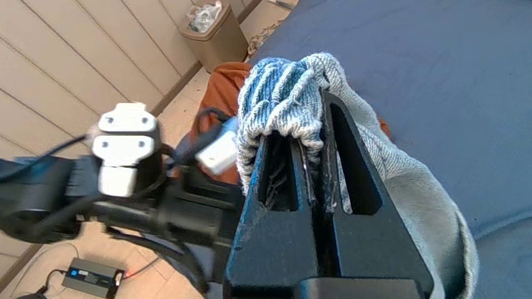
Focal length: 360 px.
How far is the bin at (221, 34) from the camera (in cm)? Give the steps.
Real size ≈ 25.6 cm
Opposite edges: (191, 49), (240, 26)
Size in the image = √((240 - 191)² + (49 - 26)²) = 54 px
Distance = focal length × real size / size in the image = 360 × 25.6 / 54 = 170.7 cm
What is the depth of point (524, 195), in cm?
64.6
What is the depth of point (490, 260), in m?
0.606
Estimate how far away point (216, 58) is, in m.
1.719
